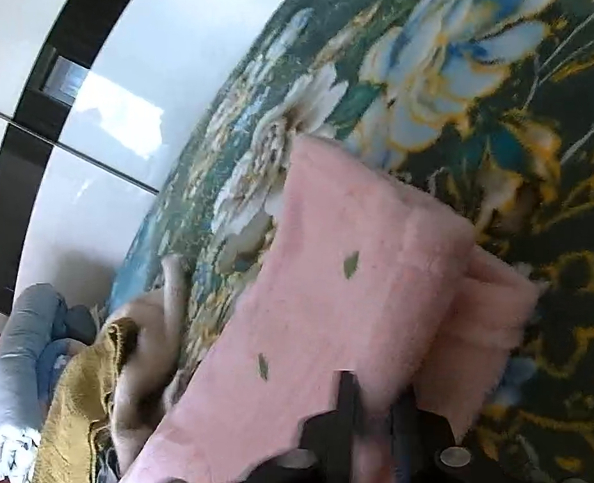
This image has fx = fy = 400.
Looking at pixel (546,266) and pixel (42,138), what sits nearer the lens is pixel (546,266).
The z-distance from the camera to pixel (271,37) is ninety-two centimetres.
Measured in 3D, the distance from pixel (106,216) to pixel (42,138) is fifty centimetres.
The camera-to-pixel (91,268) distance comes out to one hundred eighty-two centimetres.
